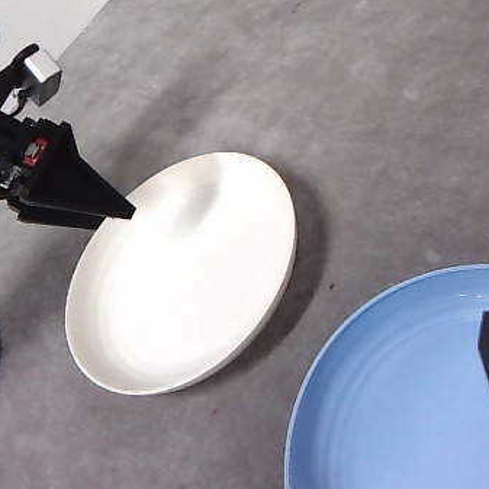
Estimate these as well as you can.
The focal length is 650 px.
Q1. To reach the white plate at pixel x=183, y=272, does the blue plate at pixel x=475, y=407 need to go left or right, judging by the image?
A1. left

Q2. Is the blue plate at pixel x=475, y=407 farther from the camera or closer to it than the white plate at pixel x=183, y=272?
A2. closer

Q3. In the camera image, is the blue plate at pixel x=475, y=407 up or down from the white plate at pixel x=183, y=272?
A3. down

